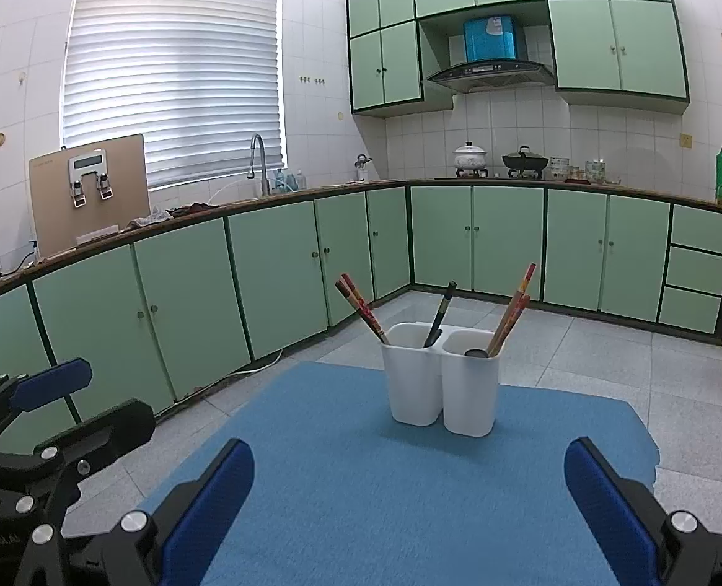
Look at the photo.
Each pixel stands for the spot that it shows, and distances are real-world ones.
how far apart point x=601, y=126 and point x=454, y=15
1.22m
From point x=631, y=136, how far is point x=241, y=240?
2.37m
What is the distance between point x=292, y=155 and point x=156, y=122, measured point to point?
0.96m
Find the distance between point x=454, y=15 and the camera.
2.00m
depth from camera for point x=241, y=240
1.60m
